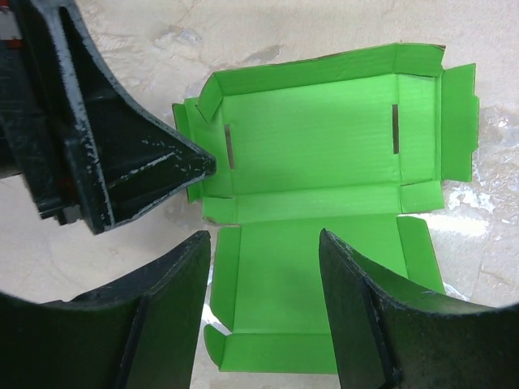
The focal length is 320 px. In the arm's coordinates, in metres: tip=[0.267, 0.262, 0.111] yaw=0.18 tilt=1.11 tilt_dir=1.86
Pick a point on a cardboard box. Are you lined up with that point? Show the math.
Cardboard box: pixel (341, 143)
Going straight down, the gripper lands at: (290, 249)
Offset right in the picture: about 0.040 m
Offset up in the picture: about 0.076 m
Picture right, in the arm's axes = (cos(yaw), sin(yaw)) = (cos(0.18), sin(0.18)) = (0.984, 0.179)
Picture up, in the arm's axes = (-sin(yaw), cos(yaw)) = (-0.179, 0.984)
Move = offset right * picture right + offset up * picture up = 0.040 * (0.984, 0.179) + 0.076 * (-0.179, 0.984) = (0.026, 0.082) m
New position = tip + move = (0.267, 0.262) + (0.026, 0.082) = (0.293, 0.344) m
Distance to move = sqrt(0.026^2 + 0.082^2) = 0.086 m
Lined up (within 0.02 m)? 0.086 >= 0.02, so no
